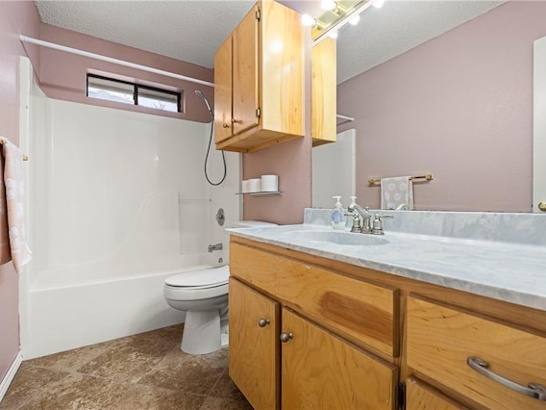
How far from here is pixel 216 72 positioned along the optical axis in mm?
1919

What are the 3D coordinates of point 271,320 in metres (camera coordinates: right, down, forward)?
(-0.01, 0.42, 0.99)

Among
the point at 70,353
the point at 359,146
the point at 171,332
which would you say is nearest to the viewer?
the point at 359,146

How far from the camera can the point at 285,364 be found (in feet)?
3.06

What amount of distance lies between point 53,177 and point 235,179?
1383 mm

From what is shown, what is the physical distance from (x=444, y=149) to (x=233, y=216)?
1631 millimetres

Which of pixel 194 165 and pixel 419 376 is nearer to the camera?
pixel 419 376

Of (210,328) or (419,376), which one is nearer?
(419,376)

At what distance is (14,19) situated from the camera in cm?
152

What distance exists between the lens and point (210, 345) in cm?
175

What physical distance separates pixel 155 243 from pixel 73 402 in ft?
4.24

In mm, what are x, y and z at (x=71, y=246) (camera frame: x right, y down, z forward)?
(-1577, 326, 2096)

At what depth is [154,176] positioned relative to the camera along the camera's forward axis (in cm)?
247

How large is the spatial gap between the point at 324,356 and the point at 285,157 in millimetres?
1204

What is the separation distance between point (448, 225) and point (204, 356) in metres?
1.55

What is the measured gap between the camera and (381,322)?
0.62 meters

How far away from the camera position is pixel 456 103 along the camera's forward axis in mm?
1030

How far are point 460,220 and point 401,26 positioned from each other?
0.92m

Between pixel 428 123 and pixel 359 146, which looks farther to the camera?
pixel 359 146

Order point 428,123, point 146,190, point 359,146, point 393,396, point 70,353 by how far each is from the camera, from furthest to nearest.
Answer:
point 146,190
point 70,353
point 359,146
point 428,123
point 393,396

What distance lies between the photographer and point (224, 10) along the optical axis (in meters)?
2.00

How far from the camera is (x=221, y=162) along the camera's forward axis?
248 cm

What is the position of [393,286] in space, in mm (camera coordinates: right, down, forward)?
(264, 178, 605)
